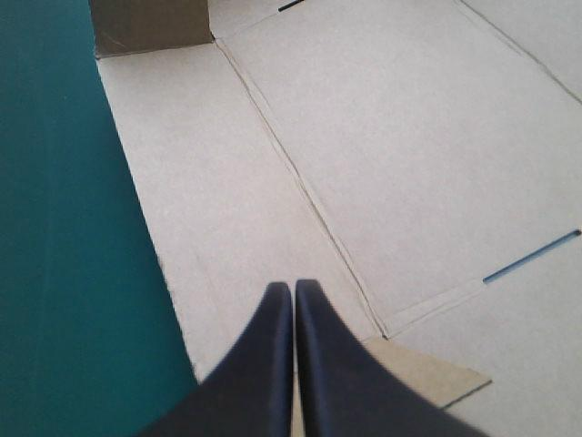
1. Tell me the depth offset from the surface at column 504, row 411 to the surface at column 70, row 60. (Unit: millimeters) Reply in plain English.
How much farther the surface at column 70, row 60 is than the surface at column 504, row 411 from the camera: 156 millimeters.
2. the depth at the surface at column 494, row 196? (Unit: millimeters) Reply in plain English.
The picture puts the surface at column 494, row 196 at a depth of 263 millimeters.
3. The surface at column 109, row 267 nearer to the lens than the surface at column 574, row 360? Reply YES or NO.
NO.
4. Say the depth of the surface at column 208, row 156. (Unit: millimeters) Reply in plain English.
Relative to the camera, the surface at column 208, row 156 sits at a depth of 308 millimeters.
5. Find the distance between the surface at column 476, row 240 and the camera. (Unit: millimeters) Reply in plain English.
In this image, the depth of the surface at column 476, row 240 is roughly 254 millimeters.
